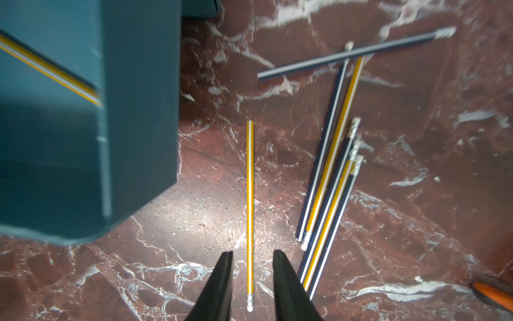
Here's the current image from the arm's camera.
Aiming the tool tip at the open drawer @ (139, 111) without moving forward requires 1.9 in to the left and 2.8 in up.
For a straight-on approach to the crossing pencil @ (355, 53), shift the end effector 3.9 in to the right and 3.7 in up.
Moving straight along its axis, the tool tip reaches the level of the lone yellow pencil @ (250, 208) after 3.4 in.
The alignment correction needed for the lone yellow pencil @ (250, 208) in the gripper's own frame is 0.1 in to the left and 1.6 in down.
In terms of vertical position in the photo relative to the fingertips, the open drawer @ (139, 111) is further up.
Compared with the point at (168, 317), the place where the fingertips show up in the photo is higher.
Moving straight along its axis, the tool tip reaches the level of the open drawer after 0.5 in.
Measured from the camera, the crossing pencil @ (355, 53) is 6.9 in away.
